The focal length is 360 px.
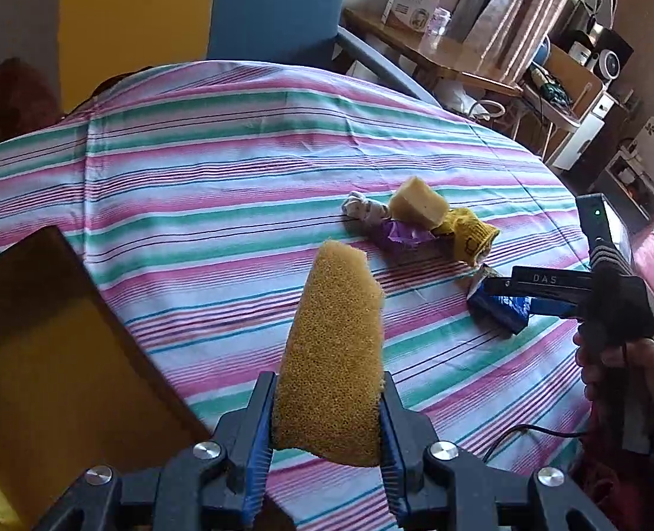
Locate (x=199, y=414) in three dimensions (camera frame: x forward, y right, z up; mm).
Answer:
(224, -88, -102)

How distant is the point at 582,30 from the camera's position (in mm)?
1540

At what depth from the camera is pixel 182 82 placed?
1.385 ft

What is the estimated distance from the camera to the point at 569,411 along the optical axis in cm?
31.3

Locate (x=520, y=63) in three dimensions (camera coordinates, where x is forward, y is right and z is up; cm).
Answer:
(135.4, 91.7, 97.6)

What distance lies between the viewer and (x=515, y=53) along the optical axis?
4.305ft

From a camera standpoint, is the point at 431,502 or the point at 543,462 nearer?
the point at 431,502

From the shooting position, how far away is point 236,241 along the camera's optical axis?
33.2cm

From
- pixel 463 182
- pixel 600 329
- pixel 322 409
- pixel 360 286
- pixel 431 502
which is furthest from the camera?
pixel 463 182

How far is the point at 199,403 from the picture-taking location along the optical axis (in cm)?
22.9

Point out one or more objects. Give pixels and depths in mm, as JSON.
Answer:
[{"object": "yellow sponge", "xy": [334, 351], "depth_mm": 109}, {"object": "white sock", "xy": [365, 206], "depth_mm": 384}, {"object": "open gold-lined box", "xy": [31, 345], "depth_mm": 211}]

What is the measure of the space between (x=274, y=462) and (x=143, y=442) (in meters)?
0.09

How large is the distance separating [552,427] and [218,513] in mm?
368

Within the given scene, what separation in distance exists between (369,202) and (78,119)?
1.260 feet

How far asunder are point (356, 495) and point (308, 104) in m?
0.46

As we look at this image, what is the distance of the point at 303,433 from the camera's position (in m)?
0.09

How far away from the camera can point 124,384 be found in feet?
0.72

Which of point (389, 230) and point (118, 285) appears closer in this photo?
point (118, 285)
